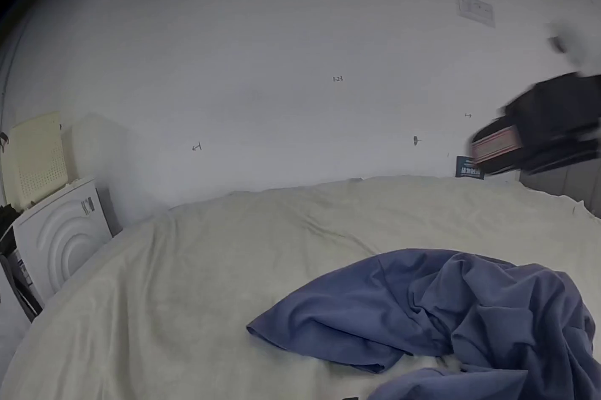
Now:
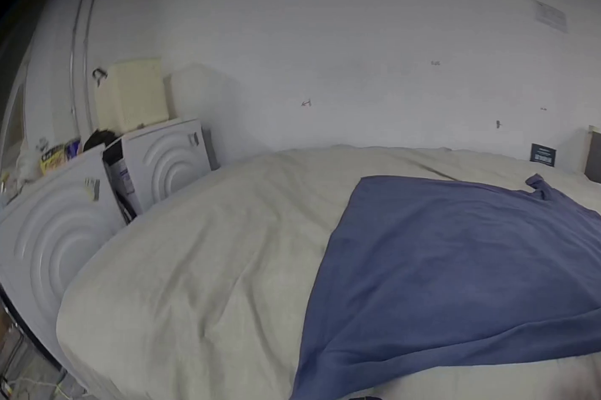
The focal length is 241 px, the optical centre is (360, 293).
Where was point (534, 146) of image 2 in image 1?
[460, 159]
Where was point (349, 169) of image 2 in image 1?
[213, 246]
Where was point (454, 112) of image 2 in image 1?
[361, 133]
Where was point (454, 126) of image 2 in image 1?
[363, 150]
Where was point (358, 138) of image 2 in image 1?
[254, 180]
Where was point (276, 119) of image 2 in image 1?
[168, 169]
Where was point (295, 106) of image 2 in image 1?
[185, 152]
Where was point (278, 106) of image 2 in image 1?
[168, 154]
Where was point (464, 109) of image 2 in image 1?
[374, 128]
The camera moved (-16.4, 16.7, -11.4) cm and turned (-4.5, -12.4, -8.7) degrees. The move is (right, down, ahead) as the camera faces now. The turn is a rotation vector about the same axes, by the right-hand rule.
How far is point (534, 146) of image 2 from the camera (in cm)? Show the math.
Match in image 1: (460, 159)
Lens distortion: too large to triangulate
Depth by eye ~ 92.6 cm
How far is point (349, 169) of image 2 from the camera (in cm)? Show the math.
Match in image 1: (213, 246)
Lens distortion: too large to triangulate
Depth by eye ~ 61.3 cm
